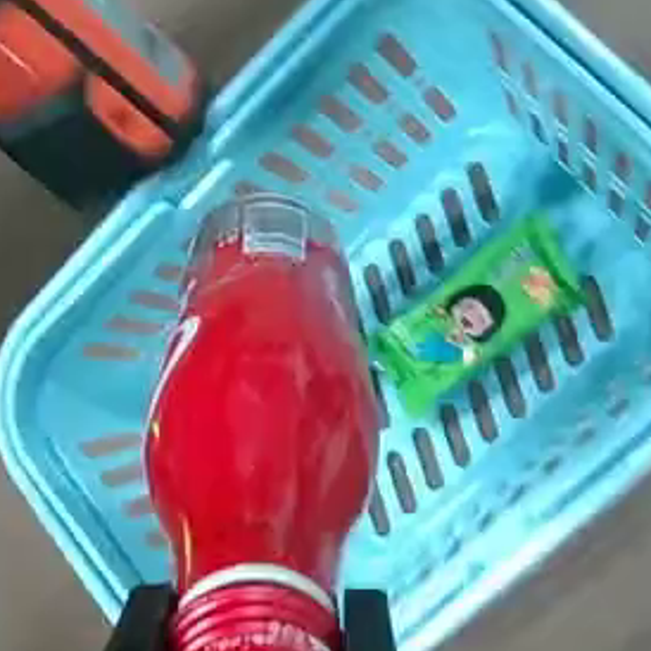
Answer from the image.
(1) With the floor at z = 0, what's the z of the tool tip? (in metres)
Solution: 0.401
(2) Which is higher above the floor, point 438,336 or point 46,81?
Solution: point 46,81
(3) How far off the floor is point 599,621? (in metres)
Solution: 0.000
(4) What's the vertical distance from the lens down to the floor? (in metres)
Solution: 0.546
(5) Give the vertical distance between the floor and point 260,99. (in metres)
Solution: 0.182
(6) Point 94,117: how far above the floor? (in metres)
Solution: 0.345
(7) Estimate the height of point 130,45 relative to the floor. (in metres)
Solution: 0.342
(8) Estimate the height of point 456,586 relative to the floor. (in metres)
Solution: 0.180
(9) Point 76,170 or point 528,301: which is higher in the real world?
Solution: point 76,170
